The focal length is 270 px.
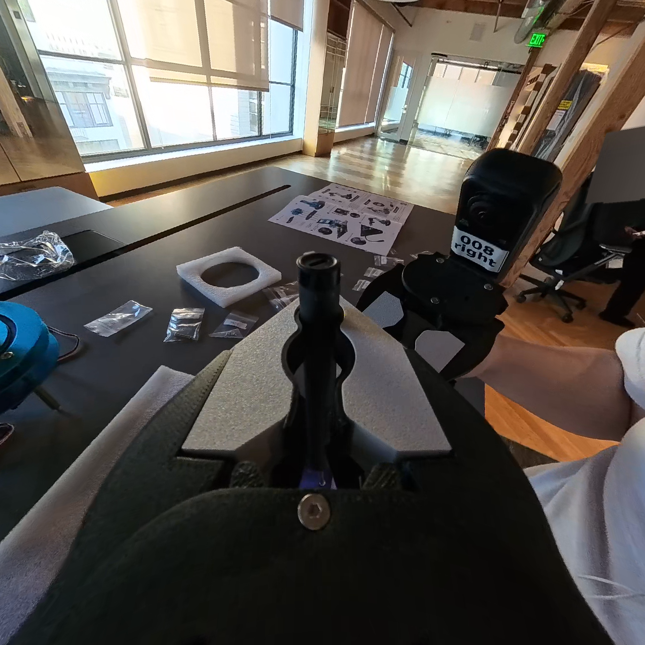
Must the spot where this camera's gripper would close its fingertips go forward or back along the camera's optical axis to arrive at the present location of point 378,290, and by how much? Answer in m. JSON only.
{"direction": "forward", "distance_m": 0.055}

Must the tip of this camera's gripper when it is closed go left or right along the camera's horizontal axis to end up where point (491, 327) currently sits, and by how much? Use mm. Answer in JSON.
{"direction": "right", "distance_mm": 118}

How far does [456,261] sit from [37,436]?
1.245 feet

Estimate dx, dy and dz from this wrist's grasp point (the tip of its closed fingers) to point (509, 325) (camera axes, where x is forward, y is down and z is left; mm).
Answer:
(2057, 35, -1530)

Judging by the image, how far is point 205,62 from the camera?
144.83 inches

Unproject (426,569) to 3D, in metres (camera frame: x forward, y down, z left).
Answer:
(0.043, 0.039, -0.017)

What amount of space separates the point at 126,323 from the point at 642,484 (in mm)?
493

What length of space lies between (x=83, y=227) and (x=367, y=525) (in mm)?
668

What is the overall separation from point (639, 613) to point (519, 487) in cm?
20.3

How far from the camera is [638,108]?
227.4 centimetres

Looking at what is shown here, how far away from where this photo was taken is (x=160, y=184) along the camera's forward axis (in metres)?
3.489

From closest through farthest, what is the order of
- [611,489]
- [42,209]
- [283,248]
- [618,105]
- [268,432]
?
[268,432] → [611,489] → [283,248] → [42,209] → [618,105]

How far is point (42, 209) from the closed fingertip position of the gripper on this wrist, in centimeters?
190.6

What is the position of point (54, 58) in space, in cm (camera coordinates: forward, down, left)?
(243.9, -238.1, 241.8)

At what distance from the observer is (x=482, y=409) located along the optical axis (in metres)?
0.317

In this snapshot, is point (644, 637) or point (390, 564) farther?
point (644, 637)

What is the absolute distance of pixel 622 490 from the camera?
189 millimetres

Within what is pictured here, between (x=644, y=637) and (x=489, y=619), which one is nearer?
(x=489, y=619)

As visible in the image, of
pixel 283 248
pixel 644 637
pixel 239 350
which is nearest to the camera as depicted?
pixel 239 350

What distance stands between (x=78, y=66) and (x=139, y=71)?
65.4cm

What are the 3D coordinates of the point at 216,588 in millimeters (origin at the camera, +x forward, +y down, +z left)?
(42, 41, 16)

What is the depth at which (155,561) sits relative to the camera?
44 mm

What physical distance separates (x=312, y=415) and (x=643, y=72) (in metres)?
2.885

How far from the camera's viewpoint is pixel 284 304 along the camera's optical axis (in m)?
0.401

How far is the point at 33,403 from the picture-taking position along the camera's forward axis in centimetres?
25.1

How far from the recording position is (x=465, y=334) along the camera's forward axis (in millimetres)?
185

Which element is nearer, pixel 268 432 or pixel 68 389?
pixel 268 432
